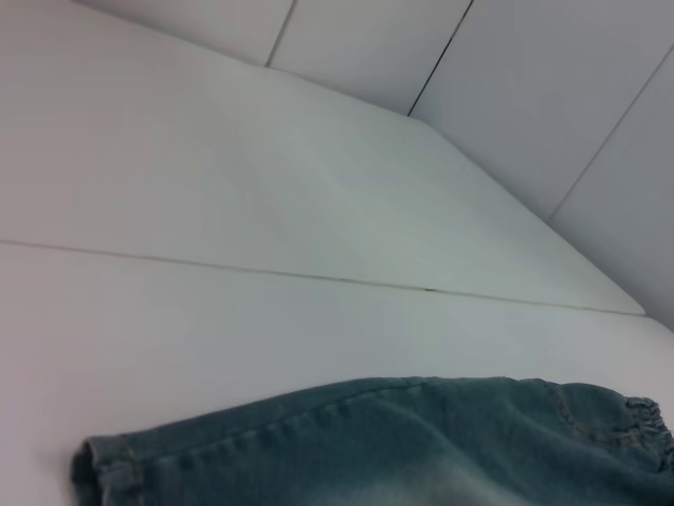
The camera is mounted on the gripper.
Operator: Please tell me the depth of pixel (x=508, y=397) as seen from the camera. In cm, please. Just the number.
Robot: 47.7
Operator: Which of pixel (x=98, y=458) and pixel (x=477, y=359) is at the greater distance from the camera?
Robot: pixel (x=477, y=359)
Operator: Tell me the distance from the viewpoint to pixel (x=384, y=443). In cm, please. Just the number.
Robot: 38.5
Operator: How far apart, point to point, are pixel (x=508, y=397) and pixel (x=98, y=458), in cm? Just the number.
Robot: 30.2
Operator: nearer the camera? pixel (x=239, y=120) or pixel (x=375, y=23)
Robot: pixel (x=239, y=120)
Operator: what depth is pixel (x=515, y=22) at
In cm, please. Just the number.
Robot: 114.2
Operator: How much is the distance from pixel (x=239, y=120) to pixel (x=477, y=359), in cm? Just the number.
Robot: 41.3
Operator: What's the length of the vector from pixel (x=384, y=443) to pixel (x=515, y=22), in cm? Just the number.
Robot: 96.7
